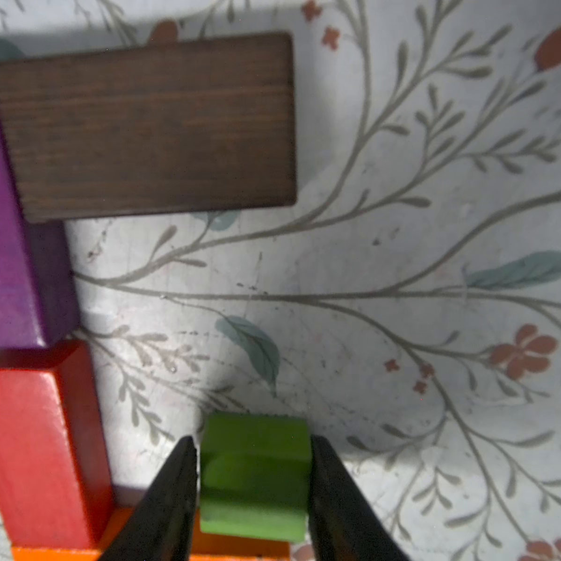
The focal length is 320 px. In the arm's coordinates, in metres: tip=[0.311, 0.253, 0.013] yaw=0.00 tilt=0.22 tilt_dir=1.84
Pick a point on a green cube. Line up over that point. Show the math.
Green cube: at (254, 476)
Where the gripper would land: (258, 454)
Offset right in the picture ≈ 0.000 m
Offset up in the picture ≈ 0.004 m
Picture right, in the arm's axes = (cos(yaw), sin(yaw)) = (cos(0.00), sin(0.00)) = (1.000, 0.000)
Picture up, in the arm's axes = (-sin(yaw), cos(yaw)) = (0.000, 1.000)
Move = offset right × picture right + offset up × picture up = 0.000 × (1.000, 0.000) + 0.004 × (0.000, 1.000) = (0.000, 0.004) m
New position = tip + move = (0.311, 0.253) + (0.000, 0.004) = (0.311, 0.257) m
Distance to move = √(0.000² + 0.004²) = 0.004 m
Already lined up (within 0.02 m)? 0.004 < 0.02, so yes
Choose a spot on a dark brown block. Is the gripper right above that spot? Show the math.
Dark brown block: at (142, 125)
Where the gripper would land: (258, 454)
Offset right in the picture ≈ -0.022 m
Offset up in the picture ≈ 0.084 m
Picture right, in the arm's axes = (cos(yaw), sin(yaw)) = (cos(0.00), sin(0.00)) = (1.000, 0.000)
Picture up, in the arm's axes = (-sin(yaw), cos(yaw)) = (0.000, 1.000)
Move = offset right × picture right + offset up × picture up = -0.022 × (1.000, 0.000) + 0.084 × (0.000, 1.000) = (-0.022, 0.084) m
New position = tip + move = (0.311, 0.253) + (-0.022, 0.084) = (0.289, 0.337) m
Distance to move = √((-0.022)² + 0.084²) = 0.087 m
Lined up (within 0.02 m)? 0.087 ≥ 0.02, so no
